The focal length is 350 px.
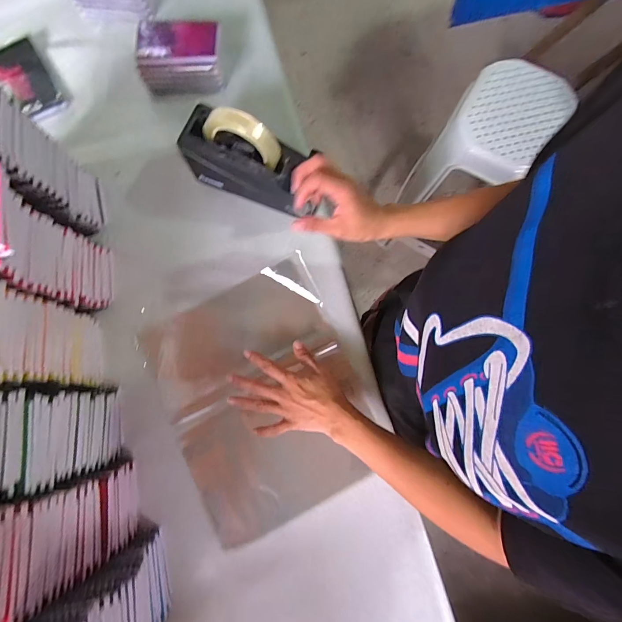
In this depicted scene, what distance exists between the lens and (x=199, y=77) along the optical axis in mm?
551

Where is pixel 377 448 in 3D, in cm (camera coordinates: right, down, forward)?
(7.4, 15.3, 38.4)

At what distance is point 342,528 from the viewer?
443mm

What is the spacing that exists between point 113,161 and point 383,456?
59.0 centimetres

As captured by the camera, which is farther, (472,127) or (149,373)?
(472,127)

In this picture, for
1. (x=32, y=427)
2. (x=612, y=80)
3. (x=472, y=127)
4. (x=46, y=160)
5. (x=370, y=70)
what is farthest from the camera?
(x=370, y=70)

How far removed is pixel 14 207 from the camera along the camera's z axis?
34.8 cm

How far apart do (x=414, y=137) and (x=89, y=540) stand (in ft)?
4.81

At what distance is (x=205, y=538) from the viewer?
440 millimetres

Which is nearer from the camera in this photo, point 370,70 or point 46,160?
point 46,160

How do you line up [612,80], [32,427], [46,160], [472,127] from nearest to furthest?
1. [612,80]
2. [32,427]
3. [46,160]
4. [472,127]

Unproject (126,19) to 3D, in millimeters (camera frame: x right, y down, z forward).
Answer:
(-324, -512, 607)

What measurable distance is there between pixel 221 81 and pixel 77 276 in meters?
0.38

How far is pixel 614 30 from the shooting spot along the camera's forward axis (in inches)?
45.45

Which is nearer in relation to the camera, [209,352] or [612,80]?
[612,80]

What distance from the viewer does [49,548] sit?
32.0 centimetres

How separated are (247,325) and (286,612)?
0.36 metres

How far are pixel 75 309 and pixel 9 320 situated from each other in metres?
0.11

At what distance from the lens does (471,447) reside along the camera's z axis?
0.24 metres

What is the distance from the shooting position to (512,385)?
220 mm

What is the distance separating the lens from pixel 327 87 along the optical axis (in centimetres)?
155.9

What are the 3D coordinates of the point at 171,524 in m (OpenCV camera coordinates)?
(-0.180, 0.274, 0.444)

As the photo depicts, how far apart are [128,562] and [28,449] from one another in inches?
6.72
